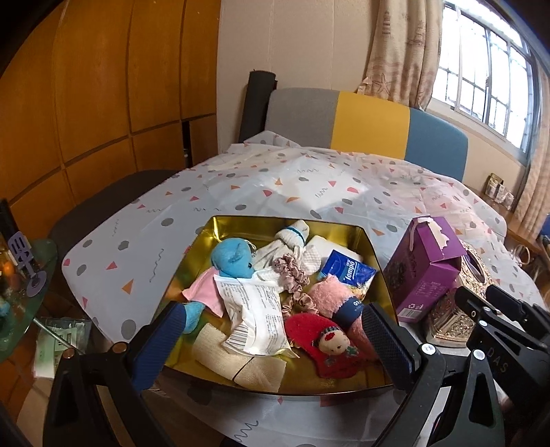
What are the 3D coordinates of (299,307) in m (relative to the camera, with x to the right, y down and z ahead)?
(0.034, 0.087, 0.263)

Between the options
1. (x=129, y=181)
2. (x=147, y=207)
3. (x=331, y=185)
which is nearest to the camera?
(x=147, y=207)

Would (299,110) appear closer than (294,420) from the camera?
No

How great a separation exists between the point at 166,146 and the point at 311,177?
0.911 meters

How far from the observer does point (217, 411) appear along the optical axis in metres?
0.168

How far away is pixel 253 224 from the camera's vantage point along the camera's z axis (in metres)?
0.385

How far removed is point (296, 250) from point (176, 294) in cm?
17.7

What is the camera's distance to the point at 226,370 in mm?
191

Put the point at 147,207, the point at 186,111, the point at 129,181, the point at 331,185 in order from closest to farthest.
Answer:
the point at 147,207 → the point at 331,185 → the point at 129,181 → the point at 186,111

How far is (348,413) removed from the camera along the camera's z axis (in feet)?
0.536

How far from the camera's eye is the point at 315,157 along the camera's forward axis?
0.708 metres

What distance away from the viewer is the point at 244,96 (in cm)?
121.8

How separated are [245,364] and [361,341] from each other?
128mm

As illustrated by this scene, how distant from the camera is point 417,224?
0.251 meters

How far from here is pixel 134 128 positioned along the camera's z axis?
0.770 meters

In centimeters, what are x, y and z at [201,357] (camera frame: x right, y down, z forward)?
(-7.8, 13.0, 19.8)

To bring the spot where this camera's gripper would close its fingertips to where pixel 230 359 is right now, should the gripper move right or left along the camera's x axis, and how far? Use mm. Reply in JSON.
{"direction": "left", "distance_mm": 46}

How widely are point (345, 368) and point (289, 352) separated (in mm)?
64

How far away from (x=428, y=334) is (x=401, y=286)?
90 millimetres

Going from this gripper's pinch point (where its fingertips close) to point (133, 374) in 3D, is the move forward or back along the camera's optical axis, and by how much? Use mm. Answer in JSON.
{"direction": "back", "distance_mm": 79}

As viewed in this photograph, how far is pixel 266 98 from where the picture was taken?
104.7 centimetres

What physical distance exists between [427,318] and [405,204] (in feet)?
1.646

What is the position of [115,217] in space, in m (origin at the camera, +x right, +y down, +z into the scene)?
(-0.445, -0.065, 0.473)

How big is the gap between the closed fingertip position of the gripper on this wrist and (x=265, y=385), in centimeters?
11.8

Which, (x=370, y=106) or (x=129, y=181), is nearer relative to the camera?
(x=129, y=181)

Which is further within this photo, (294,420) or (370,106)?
(370,106)

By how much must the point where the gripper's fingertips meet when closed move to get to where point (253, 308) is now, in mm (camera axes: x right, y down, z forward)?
(-20, 38, 86)
